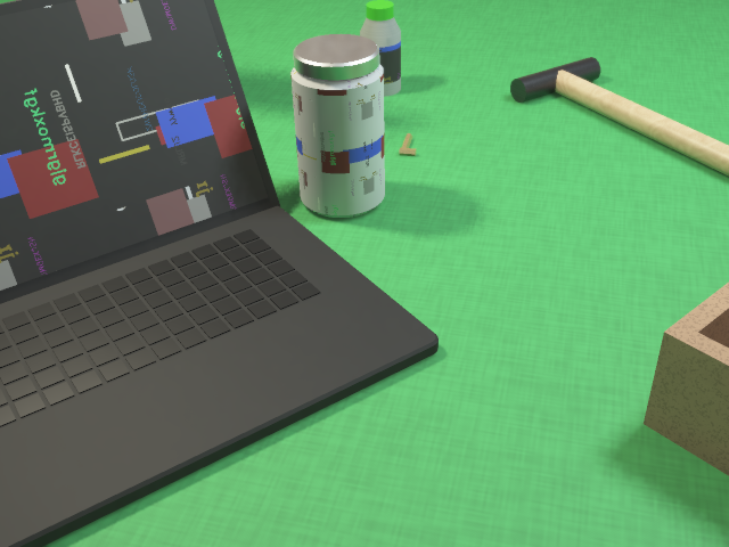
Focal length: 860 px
Compare the depth of the laptop at 154,268 and the bottle at 386,40; which is closer to the camera?
The laptop.
What is the Euclidean distance between the jar at 340,124 and the bottle at 386,40?
Approximately 27.2 cm.
Say whether the spot at 313,488 is located less than 120 cm from the camera that shot this. (Y/N)
Y.
is the camera less than 100 cm away from the spot at 316,131
(Y/N)
Y.
Give the depth of the hammer at 620,109 relative to the camera.
Approximately 88.1 cm.
What's the length of the vector from the spot at 365,541 to the spot at 441,261?
Approximately 28.0 cm.
Taking depth into account, what's the distance between the hammer at 620,109 and the laptop at 154,268?
Approximately 50.1 cm.
distance camera the jar at 340,124
Approximately 70.0 cm.
